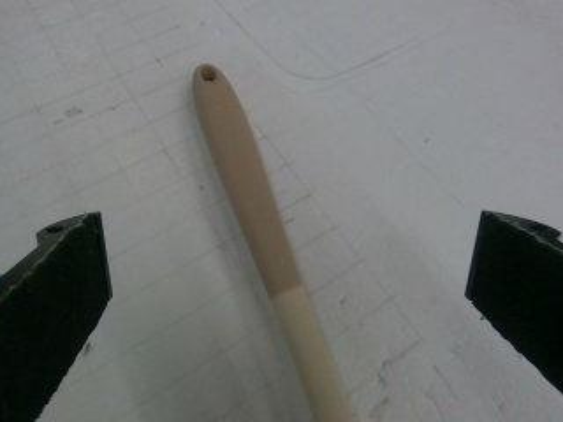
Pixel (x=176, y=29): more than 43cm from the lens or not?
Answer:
no
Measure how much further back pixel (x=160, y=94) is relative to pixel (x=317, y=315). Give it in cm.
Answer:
Pixel (x=160, y=94) is farther by 3.9cm.
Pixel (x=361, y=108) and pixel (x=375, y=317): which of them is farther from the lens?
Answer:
Pixel (x=361, y=108) is the farther one.
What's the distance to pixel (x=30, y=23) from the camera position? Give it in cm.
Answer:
Approximately 21.3cm.
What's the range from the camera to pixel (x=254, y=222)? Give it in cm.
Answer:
Close to 16.1cm.
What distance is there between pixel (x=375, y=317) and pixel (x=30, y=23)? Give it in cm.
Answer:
Around 25.0cm.
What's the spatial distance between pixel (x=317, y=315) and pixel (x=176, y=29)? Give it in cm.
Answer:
Best guess: 18.0cm.
